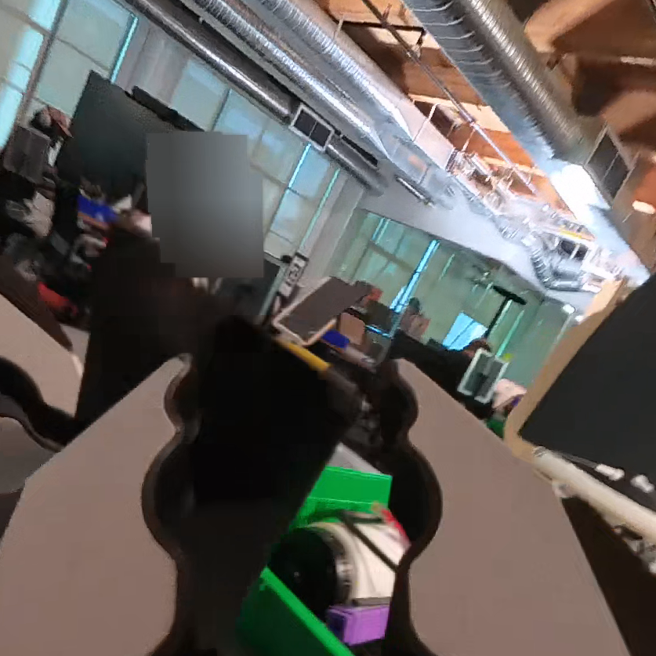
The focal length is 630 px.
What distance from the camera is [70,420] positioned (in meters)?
0.198

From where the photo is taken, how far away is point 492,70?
3961 mm

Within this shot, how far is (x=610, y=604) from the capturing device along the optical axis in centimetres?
7.6

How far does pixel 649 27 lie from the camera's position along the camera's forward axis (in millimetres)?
3936

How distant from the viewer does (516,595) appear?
3.00 inches

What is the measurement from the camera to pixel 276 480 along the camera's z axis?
0.164 m

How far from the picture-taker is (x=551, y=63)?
514.0 centimetres

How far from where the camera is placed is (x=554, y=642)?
7.0 centimetres
